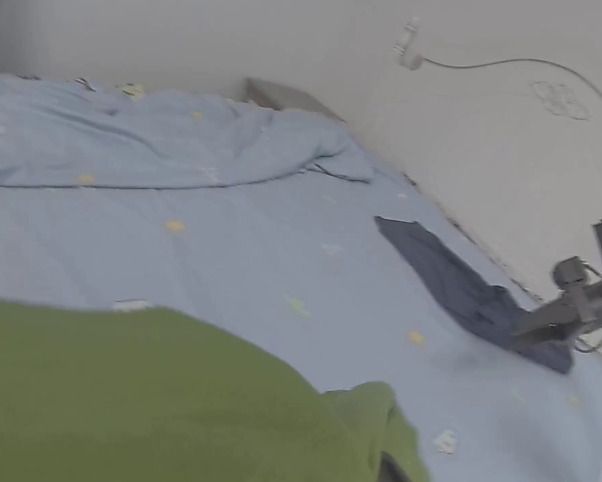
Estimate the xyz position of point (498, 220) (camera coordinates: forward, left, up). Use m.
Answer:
(1.081, -0.667, 0.077)

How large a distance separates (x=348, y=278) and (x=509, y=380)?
381 mm

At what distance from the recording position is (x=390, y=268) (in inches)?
28.94

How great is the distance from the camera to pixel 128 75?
4.585ft

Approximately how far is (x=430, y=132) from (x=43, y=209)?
1250 millimetres

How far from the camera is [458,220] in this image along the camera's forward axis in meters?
1.20

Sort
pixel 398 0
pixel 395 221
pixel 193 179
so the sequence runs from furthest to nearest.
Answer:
1. pixel 398 0
2. pixel 395 221
3. pixel 193 179

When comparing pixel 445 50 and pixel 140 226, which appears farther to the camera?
pixel 445 50

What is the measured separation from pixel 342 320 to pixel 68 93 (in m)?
0.79

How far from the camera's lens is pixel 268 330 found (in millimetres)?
469

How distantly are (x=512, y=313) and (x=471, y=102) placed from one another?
2.603 ft

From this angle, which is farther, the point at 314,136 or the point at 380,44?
the point at 380,44

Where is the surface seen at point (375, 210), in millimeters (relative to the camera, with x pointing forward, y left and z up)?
(967, -207, 87)

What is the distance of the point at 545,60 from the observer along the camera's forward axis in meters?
0.92

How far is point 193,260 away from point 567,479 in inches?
28.20

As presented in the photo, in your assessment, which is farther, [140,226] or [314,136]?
[314,136]

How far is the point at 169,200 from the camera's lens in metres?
0.62

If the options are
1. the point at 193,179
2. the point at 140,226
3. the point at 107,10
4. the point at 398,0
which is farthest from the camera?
the point at 398,0

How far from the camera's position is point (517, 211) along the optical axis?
102.8 centimetres

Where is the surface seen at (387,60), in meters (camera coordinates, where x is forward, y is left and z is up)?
(1.431, -0.365, 0.800)

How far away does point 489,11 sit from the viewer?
1056 mm

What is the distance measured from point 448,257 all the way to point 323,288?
45.0 cm

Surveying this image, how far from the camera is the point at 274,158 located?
852 millimetres
